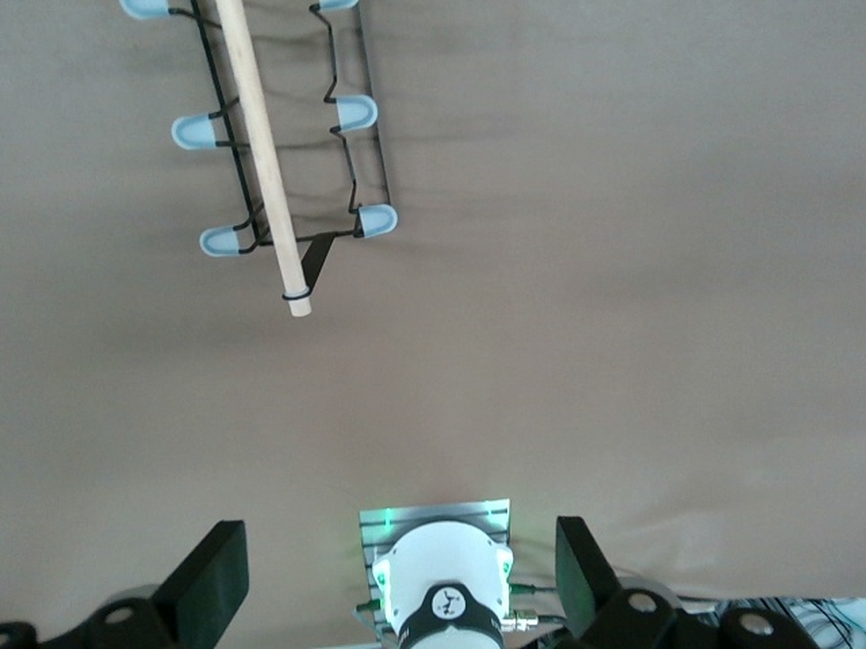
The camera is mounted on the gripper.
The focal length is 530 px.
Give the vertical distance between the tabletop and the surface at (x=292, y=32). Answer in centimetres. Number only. 0.0
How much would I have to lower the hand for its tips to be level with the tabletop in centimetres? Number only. 38.4
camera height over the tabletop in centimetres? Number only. 50.7
